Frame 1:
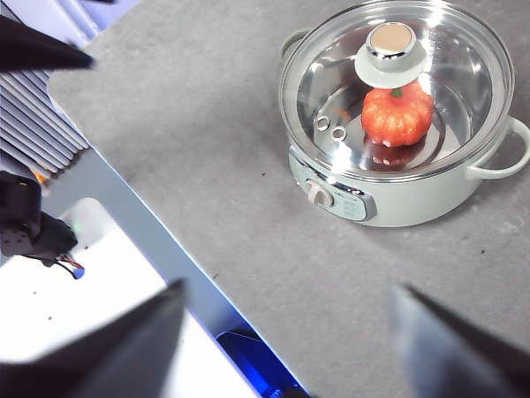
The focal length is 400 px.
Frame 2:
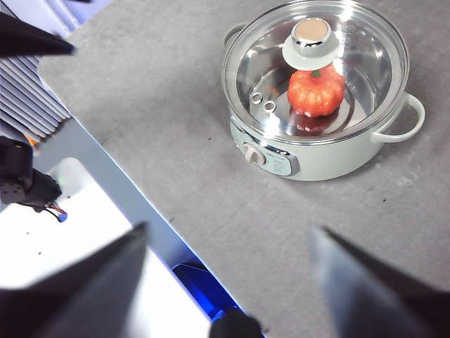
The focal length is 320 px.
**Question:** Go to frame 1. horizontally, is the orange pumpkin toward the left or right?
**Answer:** right

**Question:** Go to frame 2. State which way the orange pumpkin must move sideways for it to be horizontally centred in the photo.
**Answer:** left

